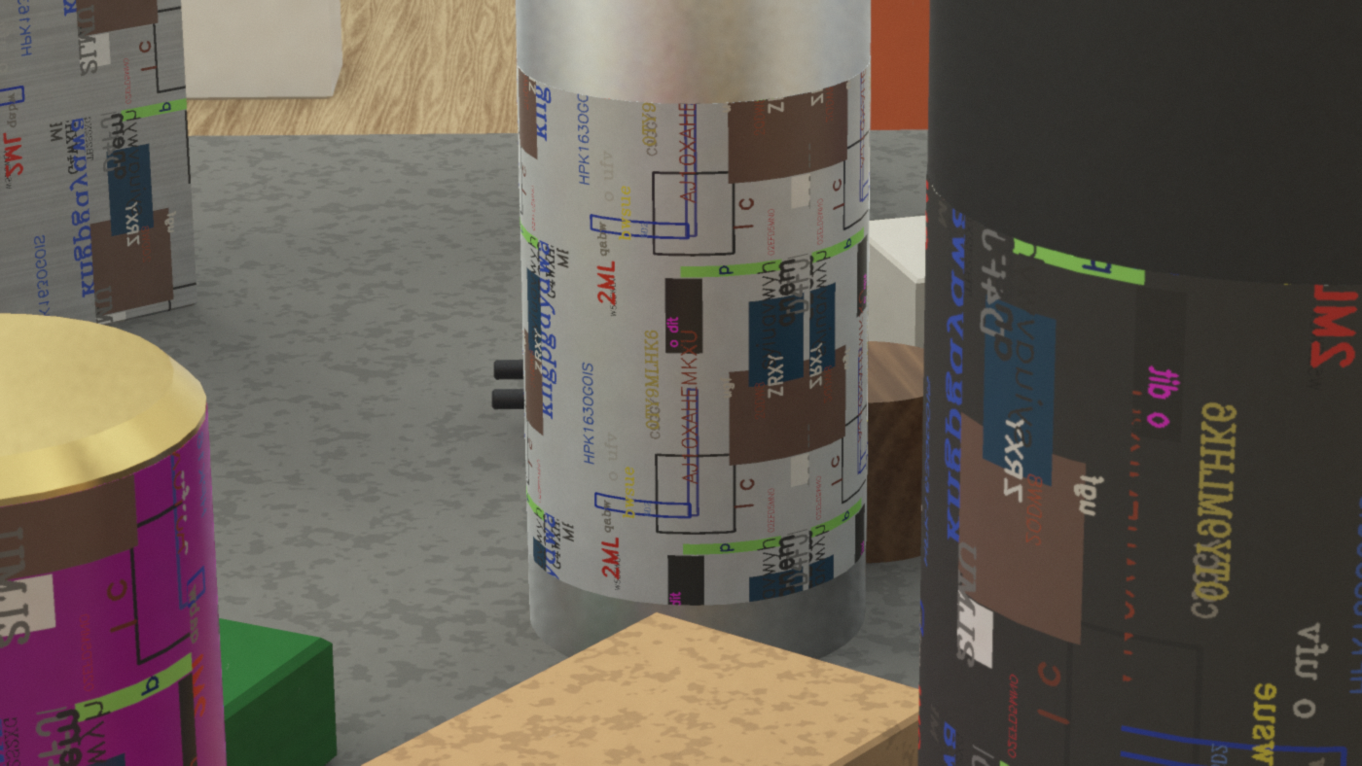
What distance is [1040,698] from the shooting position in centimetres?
44.8

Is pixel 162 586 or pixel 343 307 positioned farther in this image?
pixel 343 307

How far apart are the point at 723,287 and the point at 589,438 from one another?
0.131ft

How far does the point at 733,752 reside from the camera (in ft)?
1.89

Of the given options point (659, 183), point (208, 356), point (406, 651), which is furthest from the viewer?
point (208, 356)

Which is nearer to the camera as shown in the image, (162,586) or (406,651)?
(162,586)

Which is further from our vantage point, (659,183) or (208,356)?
(208,356)

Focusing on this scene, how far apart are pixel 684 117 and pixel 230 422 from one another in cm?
20.3

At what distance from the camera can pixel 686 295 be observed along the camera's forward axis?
67.1 centimetres

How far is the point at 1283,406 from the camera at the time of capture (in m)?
0.42

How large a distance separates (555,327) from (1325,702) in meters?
0.27

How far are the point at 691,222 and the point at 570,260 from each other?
0.084ft

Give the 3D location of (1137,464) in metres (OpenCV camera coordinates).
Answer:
(0.052, 0.009, 0.430)

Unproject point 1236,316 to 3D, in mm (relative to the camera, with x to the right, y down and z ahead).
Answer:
(62, -7, 420)

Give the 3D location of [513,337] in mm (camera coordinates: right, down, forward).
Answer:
(-39, -11, 881)

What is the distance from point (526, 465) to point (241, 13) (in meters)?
3.38

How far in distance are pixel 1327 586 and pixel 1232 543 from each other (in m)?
0.01

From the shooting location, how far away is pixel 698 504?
0.68 meters

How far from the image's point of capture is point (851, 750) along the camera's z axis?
57.6 cm

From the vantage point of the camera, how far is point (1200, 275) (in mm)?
420

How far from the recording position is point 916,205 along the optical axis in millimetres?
979

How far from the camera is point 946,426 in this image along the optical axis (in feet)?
1.50

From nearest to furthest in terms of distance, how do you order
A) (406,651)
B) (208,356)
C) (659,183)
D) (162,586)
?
(162,586)
(659,183)
(406,651)
(208,356)
